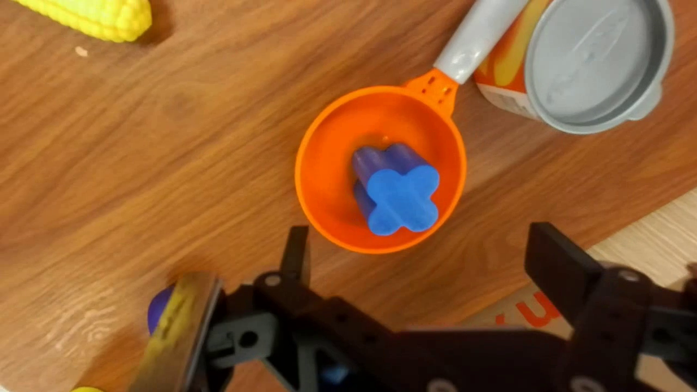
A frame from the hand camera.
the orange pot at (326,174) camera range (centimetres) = 24.6
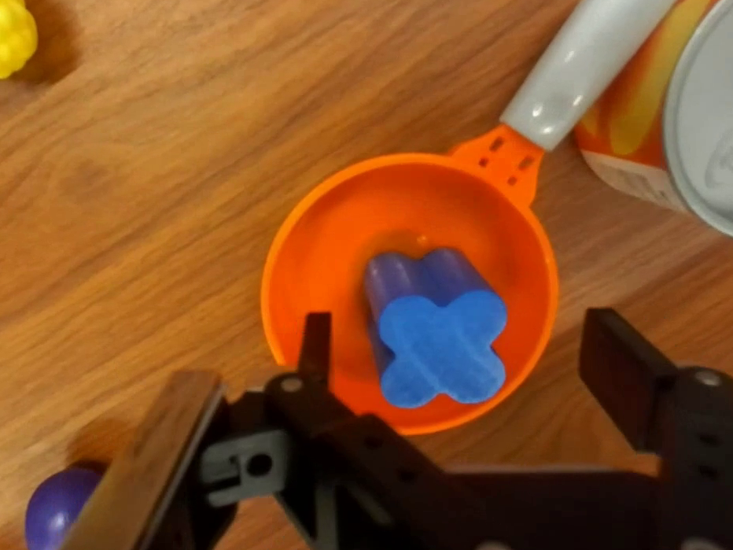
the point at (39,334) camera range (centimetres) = 22.0
